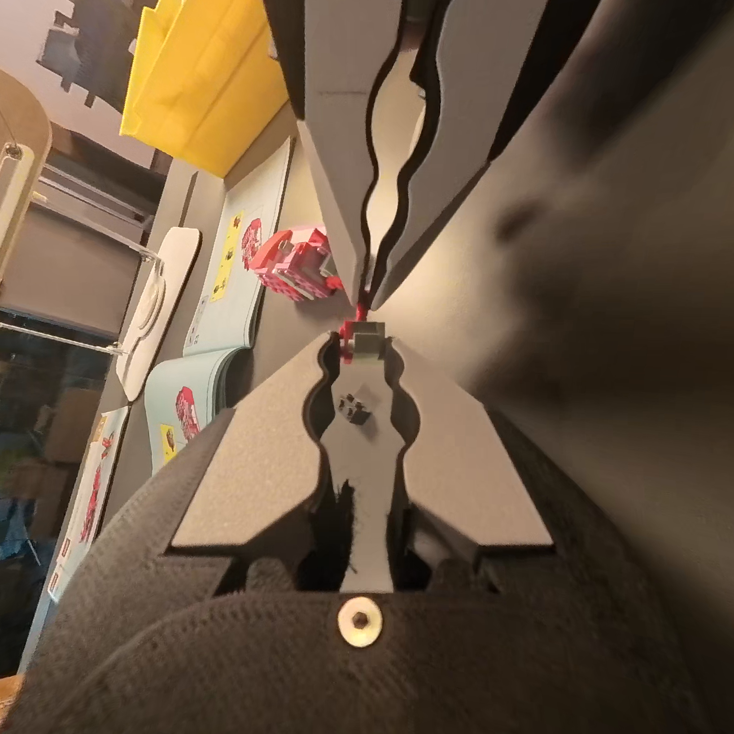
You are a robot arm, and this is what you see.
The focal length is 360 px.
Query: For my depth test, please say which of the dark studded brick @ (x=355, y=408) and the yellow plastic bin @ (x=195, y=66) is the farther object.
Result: yellow plastic bin
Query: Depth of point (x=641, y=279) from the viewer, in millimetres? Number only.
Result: 117
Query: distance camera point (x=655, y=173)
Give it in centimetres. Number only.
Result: 12.3
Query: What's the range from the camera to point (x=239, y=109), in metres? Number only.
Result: 0.356
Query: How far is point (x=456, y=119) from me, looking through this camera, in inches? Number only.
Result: 4.3
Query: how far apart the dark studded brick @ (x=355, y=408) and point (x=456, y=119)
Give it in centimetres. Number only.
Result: 11.8
